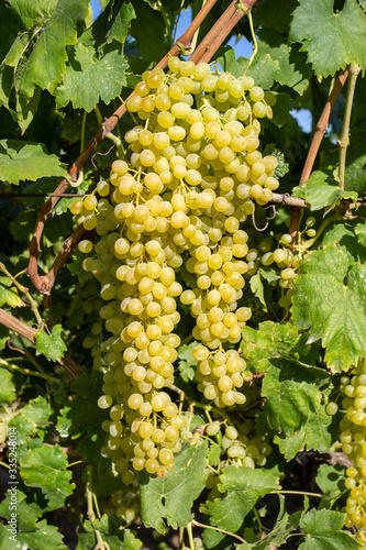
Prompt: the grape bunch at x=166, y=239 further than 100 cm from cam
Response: No

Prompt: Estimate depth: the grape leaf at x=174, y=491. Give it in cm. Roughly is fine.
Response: It's 65 cm away.

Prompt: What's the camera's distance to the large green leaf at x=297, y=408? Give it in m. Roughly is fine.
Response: I'd say 0.64 m.

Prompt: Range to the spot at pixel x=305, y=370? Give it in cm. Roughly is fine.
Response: Roughly 65 cm from the viewpoint.

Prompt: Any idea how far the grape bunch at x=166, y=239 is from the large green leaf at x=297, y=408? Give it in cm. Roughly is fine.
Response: Close to 20 cm.

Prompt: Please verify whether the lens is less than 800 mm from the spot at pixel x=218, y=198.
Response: Yes

